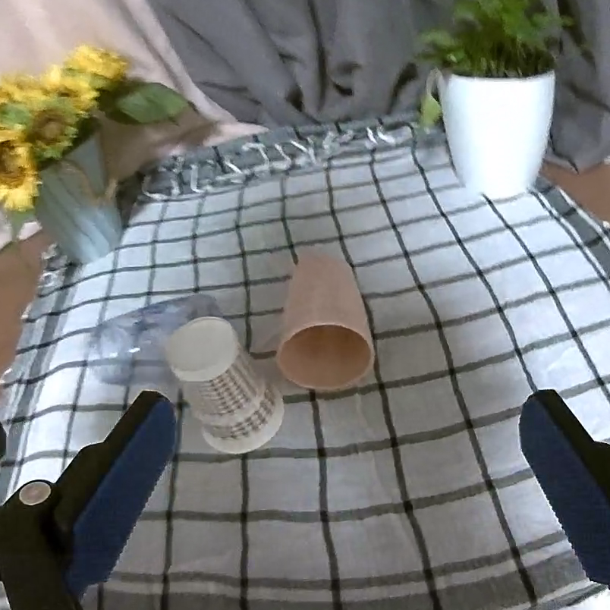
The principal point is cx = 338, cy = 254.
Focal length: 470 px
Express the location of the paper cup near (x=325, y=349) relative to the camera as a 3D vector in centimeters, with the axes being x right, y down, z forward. -1.8, 7.1, 39.5
